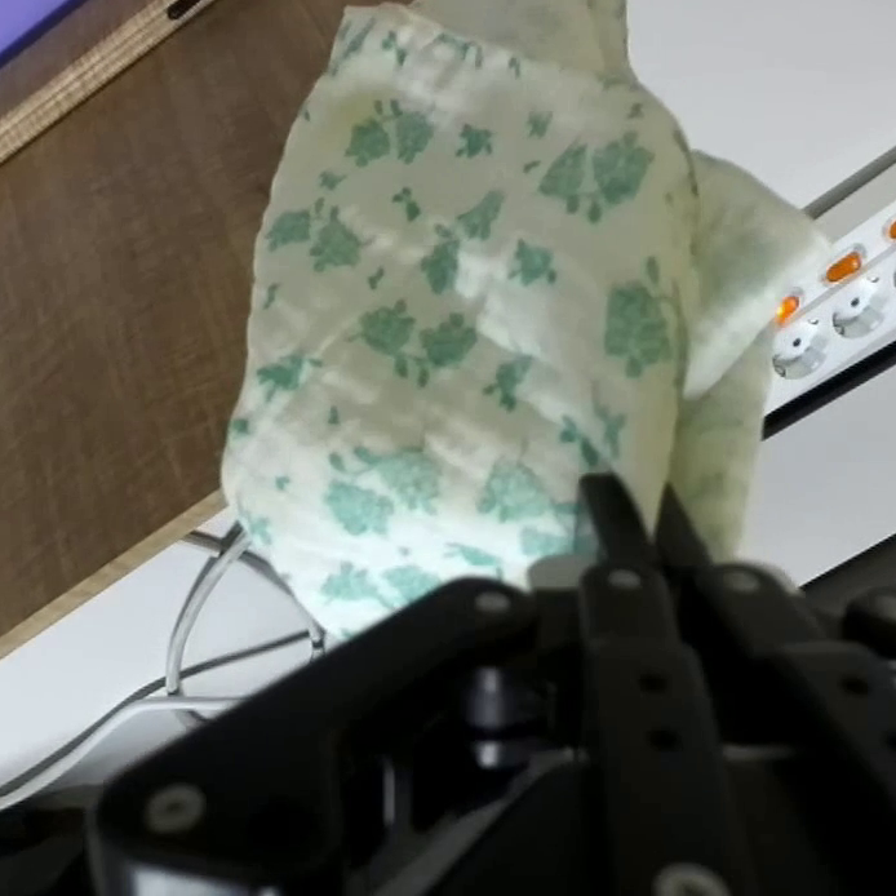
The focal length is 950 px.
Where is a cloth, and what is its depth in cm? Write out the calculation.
Pixel: (526, 267)
Edges: (262, 233), (766, 389)
Apparent span = sqrt((766 - 262)^2 + (389 - 233)^2) = 528 px
Real span: about 10.4 cm
Depth = focal length * real span / apparent span = 950 * 10.4 / 528 = 18.7 cm
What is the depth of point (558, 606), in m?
0.130
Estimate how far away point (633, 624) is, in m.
0.116
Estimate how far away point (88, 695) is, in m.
0.644
